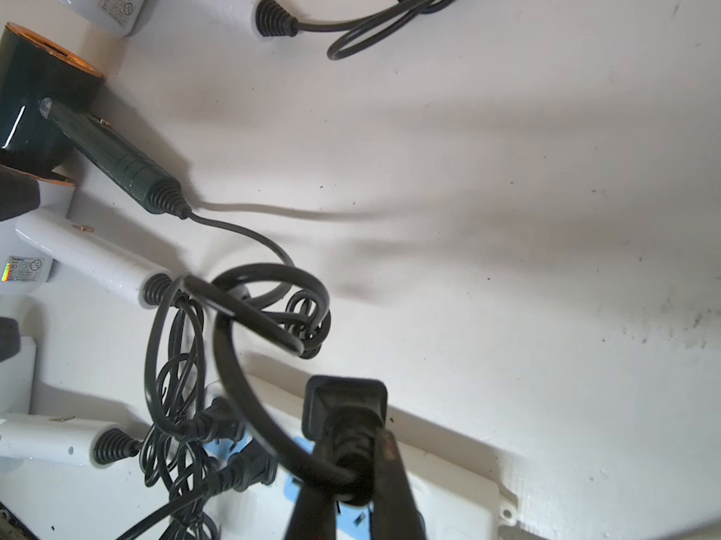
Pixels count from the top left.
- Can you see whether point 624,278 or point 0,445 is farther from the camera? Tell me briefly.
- Of point 624,278 and point 0,445, the one farther from the camera is point 0,445.
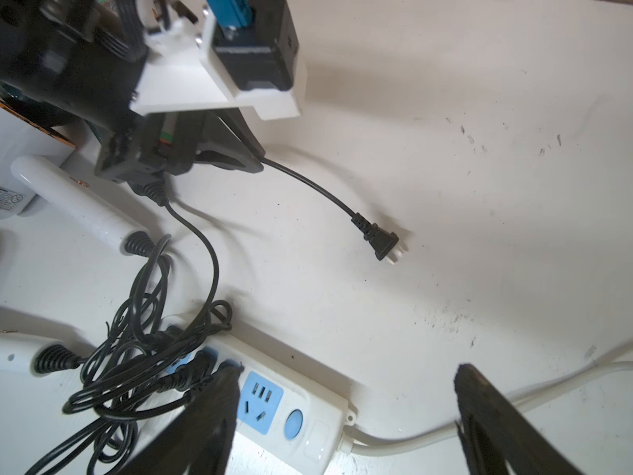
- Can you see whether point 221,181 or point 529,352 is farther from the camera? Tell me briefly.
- Of point 221,181 and point 529,352, the one farther from the camera is point 221,181.
